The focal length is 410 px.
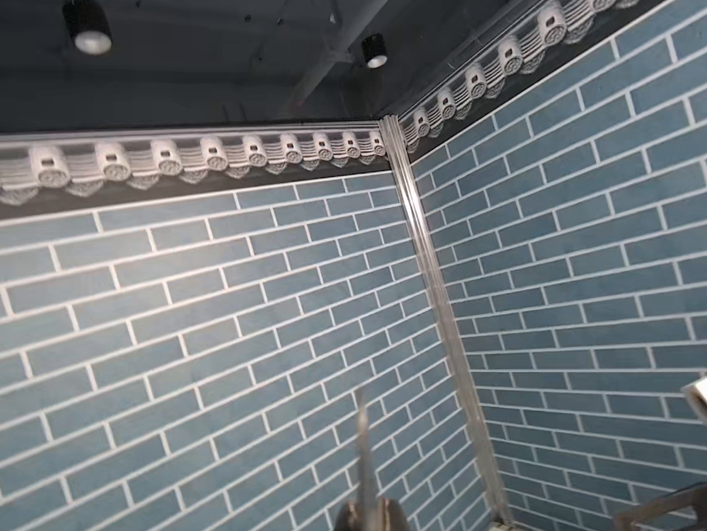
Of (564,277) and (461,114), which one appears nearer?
(564,277)

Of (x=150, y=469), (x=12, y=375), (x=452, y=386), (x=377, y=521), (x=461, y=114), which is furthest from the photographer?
(x=452, y=386)

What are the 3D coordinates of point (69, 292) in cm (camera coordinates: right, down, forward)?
(-37.5, 3.4, 55.4)

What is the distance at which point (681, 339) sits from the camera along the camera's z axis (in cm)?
59.5

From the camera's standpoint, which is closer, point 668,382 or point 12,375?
point 12,375

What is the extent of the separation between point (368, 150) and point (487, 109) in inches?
10.39

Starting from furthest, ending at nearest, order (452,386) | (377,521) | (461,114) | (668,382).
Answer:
(452,386) → (461,114) → (668,382) → (377,521)

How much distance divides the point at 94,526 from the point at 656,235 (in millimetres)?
872

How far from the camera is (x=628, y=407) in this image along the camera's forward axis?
67.2 cm

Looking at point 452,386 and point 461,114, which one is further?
point 452,386

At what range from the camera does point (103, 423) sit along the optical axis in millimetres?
552

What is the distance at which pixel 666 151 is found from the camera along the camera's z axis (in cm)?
56.3

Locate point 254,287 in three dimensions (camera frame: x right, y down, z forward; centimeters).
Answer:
(-16.9, 3.8, 71.1)

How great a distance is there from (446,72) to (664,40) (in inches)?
14.50

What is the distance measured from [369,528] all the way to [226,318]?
0.628m

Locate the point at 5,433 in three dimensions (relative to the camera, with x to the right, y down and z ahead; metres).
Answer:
(-0.412, 0.186, 0.494)

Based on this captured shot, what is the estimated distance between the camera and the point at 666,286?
59.7 cm

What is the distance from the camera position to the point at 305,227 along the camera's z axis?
0.795 meters

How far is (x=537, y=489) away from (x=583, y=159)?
0.646 meters

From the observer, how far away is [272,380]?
2.302 ft

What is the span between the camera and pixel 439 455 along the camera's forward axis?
89.1 cm

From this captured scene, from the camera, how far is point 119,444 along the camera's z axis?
1.832 feet

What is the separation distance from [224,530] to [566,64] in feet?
2.856
